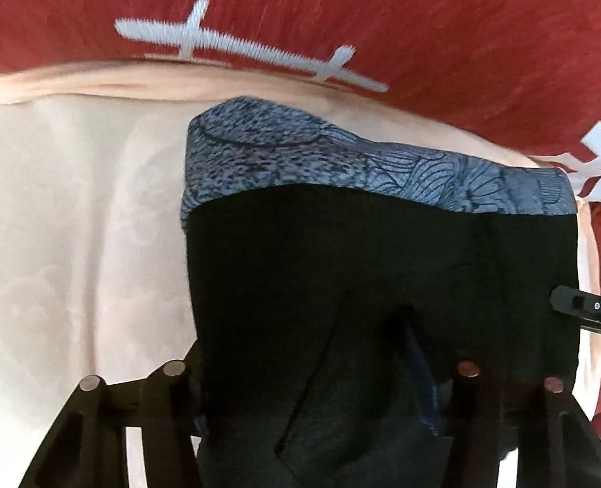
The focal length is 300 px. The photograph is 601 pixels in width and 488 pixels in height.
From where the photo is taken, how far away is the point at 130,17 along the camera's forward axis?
101 millimetres

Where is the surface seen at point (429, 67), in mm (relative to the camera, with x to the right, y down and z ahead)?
(75, -104, 146)

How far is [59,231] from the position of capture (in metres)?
0.147

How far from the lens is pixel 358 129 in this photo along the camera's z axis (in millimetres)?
216

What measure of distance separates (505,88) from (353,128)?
0.392ft

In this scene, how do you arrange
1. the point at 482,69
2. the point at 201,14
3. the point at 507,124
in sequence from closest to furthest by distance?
1. the point at 201,14
2. the point at 482,69
3. the point at 507,124

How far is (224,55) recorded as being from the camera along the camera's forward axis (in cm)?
13.5

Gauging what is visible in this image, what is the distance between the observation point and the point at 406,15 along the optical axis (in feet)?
0.379

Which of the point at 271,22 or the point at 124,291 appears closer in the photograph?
the point at 271,22

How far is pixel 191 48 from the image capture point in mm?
126

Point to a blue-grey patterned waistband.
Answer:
[369,161]

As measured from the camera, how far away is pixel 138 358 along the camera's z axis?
6.14 inches

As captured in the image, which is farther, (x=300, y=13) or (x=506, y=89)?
(x=506, y=89)

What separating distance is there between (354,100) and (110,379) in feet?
0.841

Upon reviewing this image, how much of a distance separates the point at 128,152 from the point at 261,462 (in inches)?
7.36

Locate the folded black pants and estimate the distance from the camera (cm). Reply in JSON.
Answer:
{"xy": [369, 279], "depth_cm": 12.9}

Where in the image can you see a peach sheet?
(49,240)

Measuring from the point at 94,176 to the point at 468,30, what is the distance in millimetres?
242

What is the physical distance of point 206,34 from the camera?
0.395 feet

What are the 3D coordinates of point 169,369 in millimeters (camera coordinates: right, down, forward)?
(-42, 40, 85)
